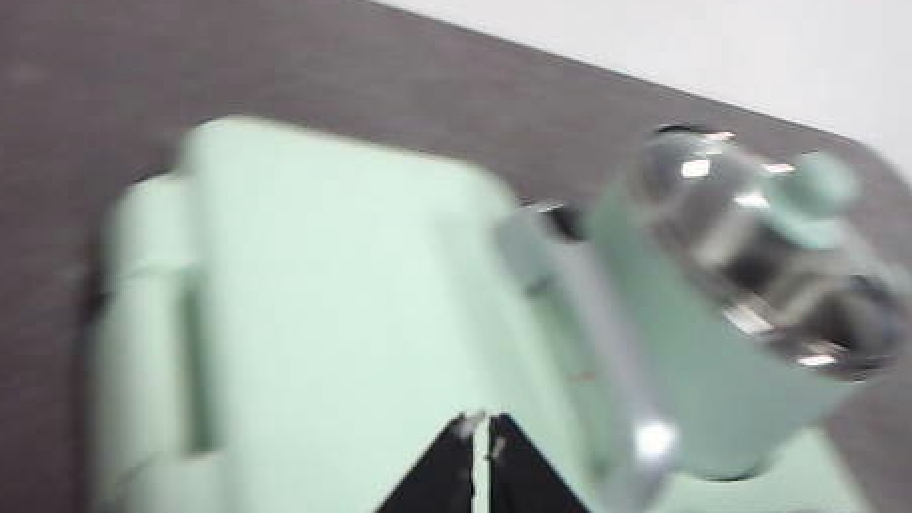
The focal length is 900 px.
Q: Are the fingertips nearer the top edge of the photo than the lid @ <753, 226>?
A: Nope.
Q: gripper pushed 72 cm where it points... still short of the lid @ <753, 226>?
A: Nope.
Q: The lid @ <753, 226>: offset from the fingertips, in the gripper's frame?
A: 125 mm right / 76 mm down / 290 mm forward.
